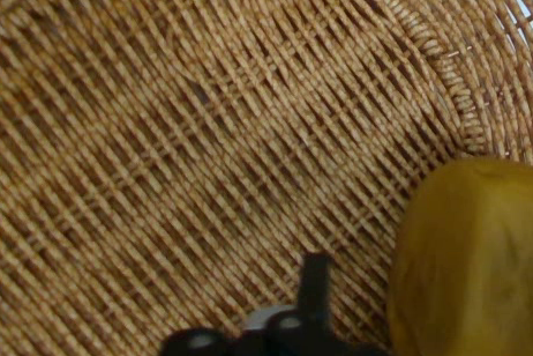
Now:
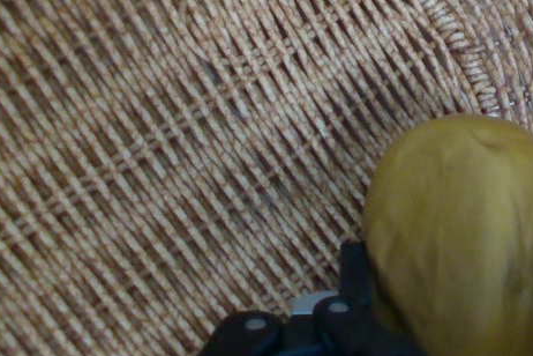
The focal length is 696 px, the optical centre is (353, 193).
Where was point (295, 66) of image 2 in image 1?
[278, 81]
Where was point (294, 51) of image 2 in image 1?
[276, 67]
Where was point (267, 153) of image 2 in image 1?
[254, 164]
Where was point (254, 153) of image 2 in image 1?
[242, 164]
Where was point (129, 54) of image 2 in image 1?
[123, 81]
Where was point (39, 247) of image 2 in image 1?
[49, 261]
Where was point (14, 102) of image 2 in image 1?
[20, 131]
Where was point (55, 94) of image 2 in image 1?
[57, 121]
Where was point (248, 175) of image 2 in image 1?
[238, 185]
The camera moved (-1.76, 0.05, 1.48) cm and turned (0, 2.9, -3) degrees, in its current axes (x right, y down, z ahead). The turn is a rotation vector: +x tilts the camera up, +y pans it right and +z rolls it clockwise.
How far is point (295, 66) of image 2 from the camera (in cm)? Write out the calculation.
Same point in image 1: (278, 81)
Lens distortion: small
Corrected for the turn = (278, 81) rotated by (0, -2.9, 3) degrees = (248, 76)
Shift in x = 248 - 295 = -47 px
Pixels from centre = 248 - 353 = -105 px
Depth = (focal length * move right - pixels from centre * move ahead) / shift = (696 * (-1.76) - (-105) * 1.48) / (-47) = (-1224.96 - (-155.4)) / (-47) = -1069.56 / (-47) = 22.8 cm
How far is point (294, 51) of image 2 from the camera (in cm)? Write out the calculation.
Same point in image 1: (276, 67)
Lens distortion: small
Corrected for the turn = (276, 67) rotated by (0, -2.9, 3) degrees = (247, 61)
Shift in x = 247 - 294 = -47 px
Pixels from centre = 247 - 353 = -106 px
Depth = (focal length * move right - pixels from centre * move ahead) / shift = (696 * (-1.76) - (-106) * 1.48) / (-47) = (-1224.96 - (-156.88)) / (-47) = -1068.08 / (-47) = 22.7 cm
